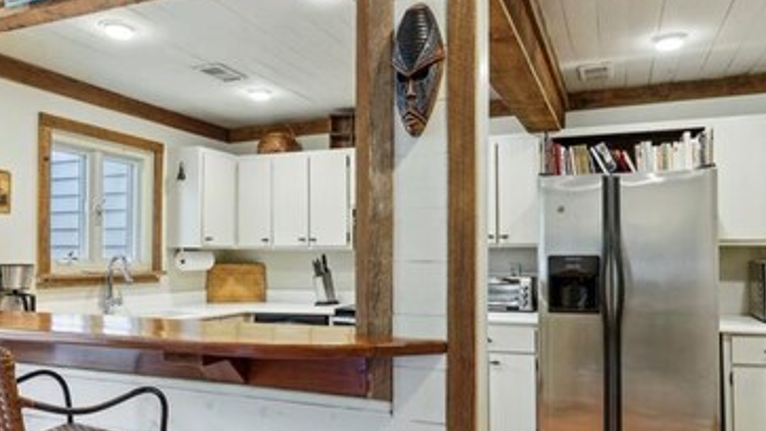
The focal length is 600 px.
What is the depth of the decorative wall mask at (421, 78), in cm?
153.9
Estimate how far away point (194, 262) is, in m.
4.72
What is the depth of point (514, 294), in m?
3.96
